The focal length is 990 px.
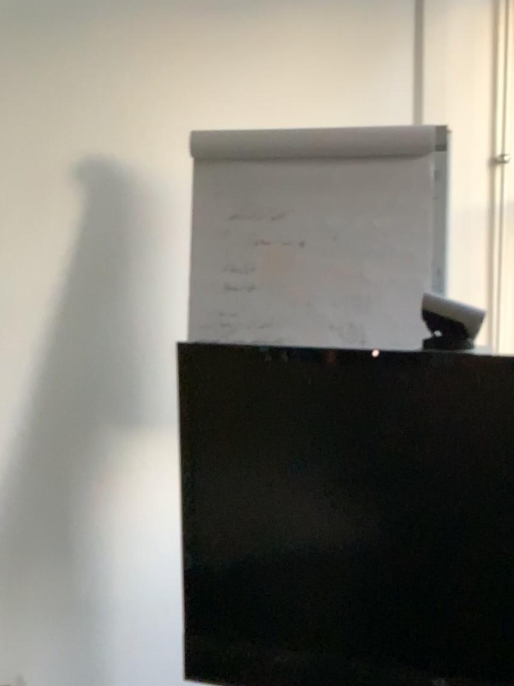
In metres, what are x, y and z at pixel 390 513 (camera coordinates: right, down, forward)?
(0.29, 0.38, 2.16)

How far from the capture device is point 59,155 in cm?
292

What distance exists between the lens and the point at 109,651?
3.11 metres

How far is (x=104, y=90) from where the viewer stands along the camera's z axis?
295 cm

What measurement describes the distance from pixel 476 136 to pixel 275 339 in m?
1.27

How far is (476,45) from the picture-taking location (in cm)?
344

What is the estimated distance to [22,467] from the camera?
2953 millimetres

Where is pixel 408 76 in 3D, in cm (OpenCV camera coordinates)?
(51, -90, 335)

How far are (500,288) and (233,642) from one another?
181 cm

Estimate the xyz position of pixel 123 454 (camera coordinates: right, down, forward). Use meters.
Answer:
(-0.41, 0.34, 3.07)

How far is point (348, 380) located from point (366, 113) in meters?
1.42

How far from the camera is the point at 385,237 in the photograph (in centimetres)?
271

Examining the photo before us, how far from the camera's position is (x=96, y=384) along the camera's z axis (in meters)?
3.02

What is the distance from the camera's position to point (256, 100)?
314 centimetres

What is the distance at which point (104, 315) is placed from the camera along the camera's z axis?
3011mm
